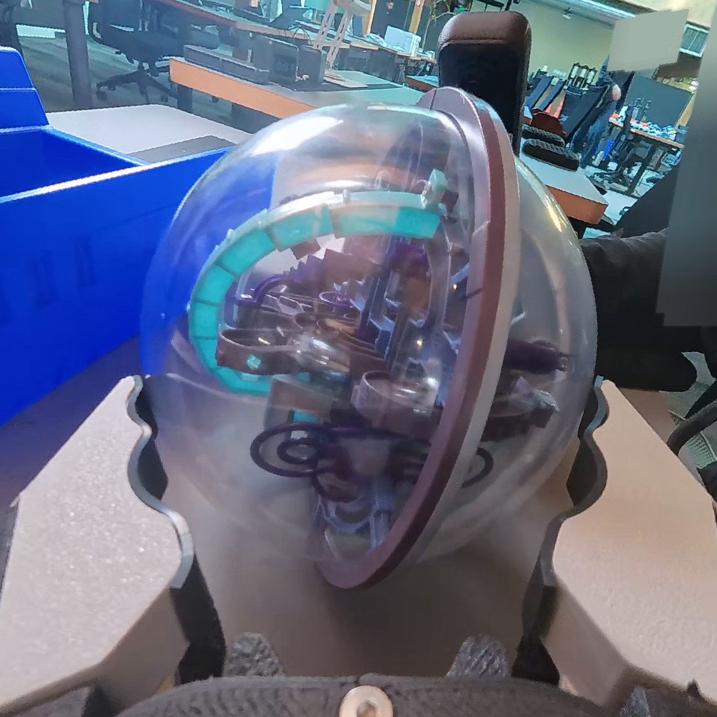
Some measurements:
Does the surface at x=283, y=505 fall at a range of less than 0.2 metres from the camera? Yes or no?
Yes.
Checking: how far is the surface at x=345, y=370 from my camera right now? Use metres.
0.104 metres.
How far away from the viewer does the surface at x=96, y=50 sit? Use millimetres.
4889 millimetres.
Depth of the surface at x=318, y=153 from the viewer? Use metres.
0.121 metres.
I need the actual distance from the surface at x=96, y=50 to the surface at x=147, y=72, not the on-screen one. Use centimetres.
154.8 centimetres.
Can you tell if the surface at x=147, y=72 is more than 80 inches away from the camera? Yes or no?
Yes.
